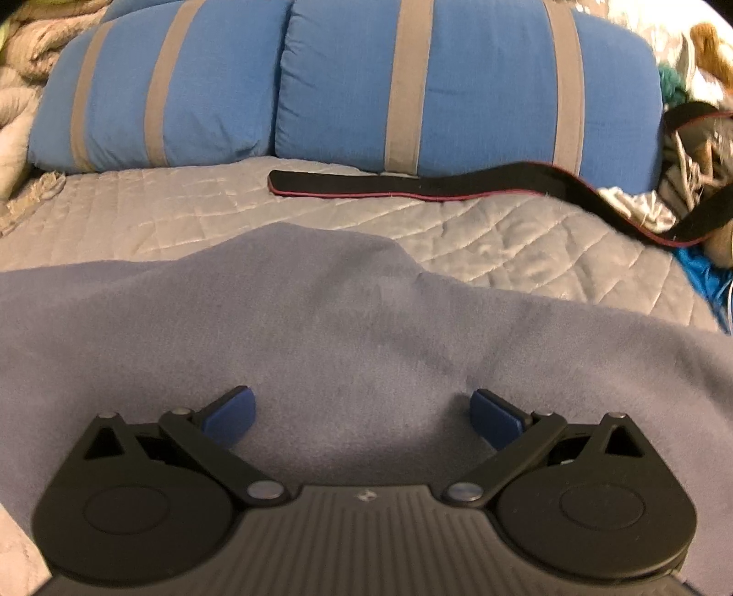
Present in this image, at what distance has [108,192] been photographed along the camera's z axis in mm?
400

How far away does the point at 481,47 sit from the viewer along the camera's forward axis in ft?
1.06

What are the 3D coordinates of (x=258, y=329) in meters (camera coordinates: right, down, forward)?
(-0.052, 0.009, 0.162)

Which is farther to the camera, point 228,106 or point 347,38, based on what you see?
point 228,106

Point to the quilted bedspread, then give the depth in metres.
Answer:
(526, 239), 0.290 metres

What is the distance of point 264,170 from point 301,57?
17.6 centimetres

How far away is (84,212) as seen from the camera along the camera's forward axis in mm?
345

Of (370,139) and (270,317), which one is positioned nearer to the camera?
(270,317)

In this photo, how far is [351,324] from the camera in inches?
6.61

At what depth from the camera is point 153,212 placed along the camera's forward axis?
0.30 m

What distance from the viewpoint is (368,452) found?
12.4 cm

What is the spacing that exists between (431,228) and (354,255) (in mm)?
146

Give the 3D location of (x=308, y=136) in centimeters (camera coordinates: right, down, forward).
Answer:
(-7.7, -23.8, 42.0)

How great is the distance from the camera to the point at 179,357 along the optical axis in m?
0.15

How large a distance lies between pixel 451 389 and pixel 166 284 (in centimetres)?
16.5

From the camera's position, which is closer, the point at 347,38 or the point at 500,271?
the point at 500,271

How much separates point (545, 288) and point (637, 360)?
108mm

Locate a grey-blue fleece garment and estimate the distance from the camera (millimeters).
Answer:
(347, 321), 169 millimeters

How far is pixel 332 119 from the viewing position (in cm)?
40.1
